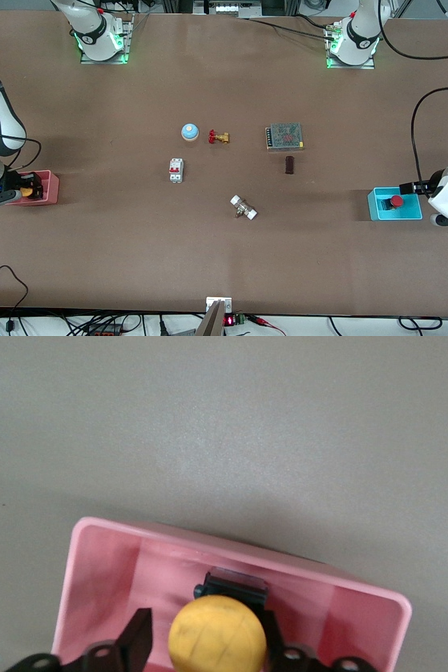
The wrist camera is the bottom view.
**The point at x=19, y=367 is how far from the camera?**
203 mm.

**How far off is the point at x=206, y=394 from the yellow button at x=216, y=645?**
146 mm.

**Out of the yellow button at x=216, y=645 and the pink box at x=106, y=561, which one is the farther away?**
The pink box.

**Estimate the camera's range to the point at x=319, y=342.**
189 mm.

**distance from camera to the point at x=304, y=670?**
104 mm.

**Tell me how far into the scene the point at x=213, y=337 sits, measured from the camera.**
193 mm.

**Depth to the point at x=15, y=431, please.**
205 mm.

